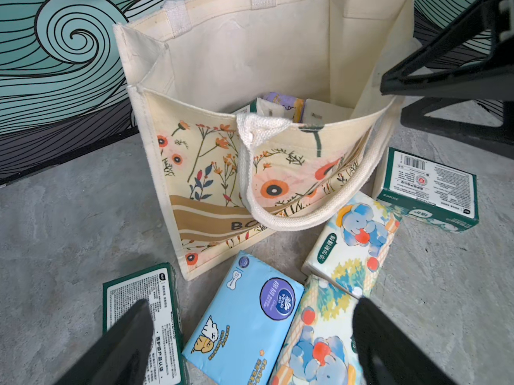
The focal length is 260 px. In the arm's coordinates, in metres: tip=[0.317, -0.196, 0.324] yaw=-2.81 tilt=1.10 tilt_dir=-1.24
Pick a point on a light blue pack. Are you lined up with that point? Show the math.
Light blue pack: pixel (243, 322)
Spot straight below the gripper: (255, 344)
Offset right in the image ≈ -0.014 m
Offset up in the image ≈ 0.021 m
Image right, in the arm's axes = (cos(yaw), sin(yaw)) = (cos(-2.81), sin(-2.81)) = (-0.946, -0.326)
Image up, in the arm's axes = (-sin(yaw), cos(yaw)) = (0.326, -0.946)
Move = offset right · image right + offset up · image up = -0.014 · (-0.946, -0.326) + 0.021 · (0.326, -0.946) = (0.020, -0.015) m
Target = tip + move = (0.317, -0.196) + (0.020, -0.015) = (0.337, -0.211) m
Length of the move = √(0.020² + (-0.015)²) = 0.025 m
Lined up (within 0.02 m)? 0.025 ≥ 0.02, so no
